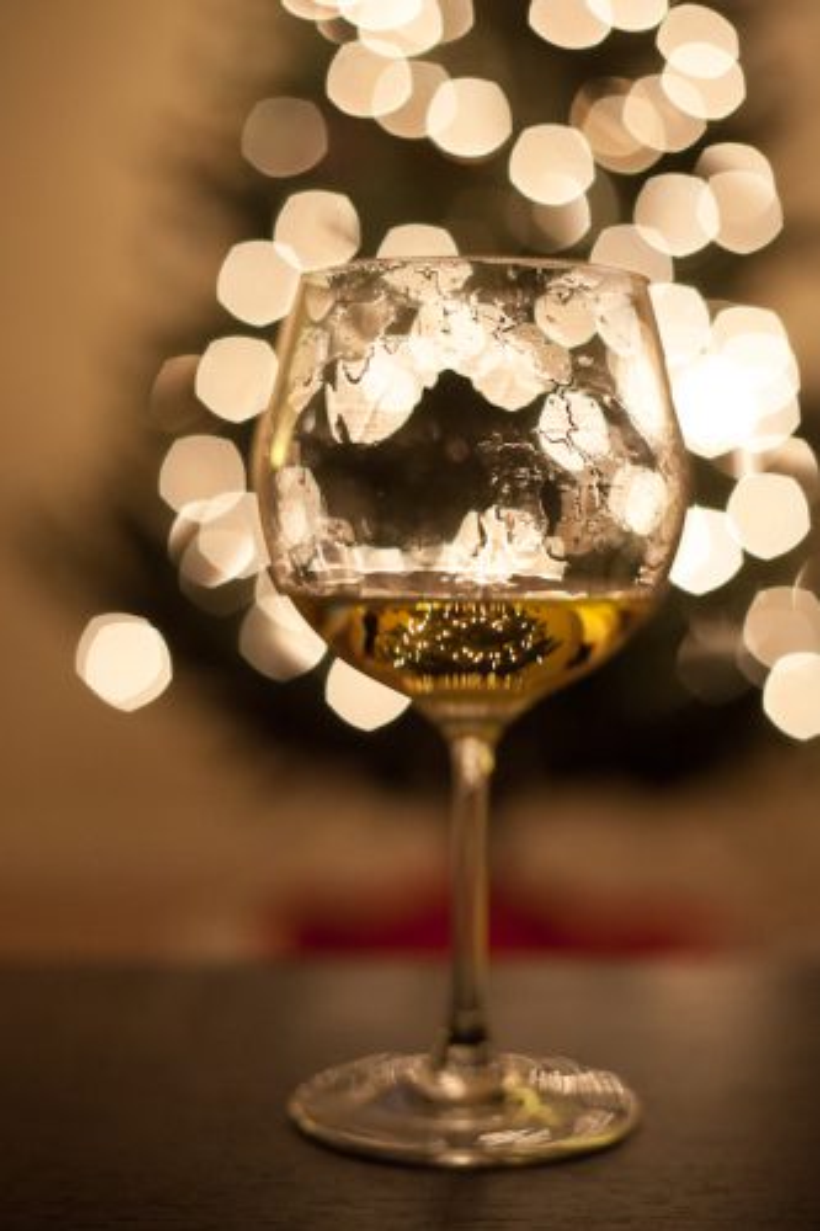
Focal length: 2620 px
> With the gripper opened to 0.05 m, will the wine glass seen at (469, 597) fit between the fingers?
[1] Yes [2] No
2
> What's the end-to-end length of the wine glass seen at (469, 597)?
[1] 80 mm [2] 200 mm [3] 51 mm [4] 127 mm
2
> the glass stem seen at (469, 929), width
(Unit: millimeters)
8 mm
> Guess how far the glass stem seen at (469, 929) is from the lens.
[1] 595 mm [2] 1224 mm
1
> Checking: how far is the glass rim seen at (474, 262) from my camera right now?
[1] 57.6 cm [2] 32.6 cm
1
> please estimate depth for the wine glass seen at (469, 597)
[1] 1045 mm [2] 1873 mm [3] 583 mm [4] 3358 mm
3
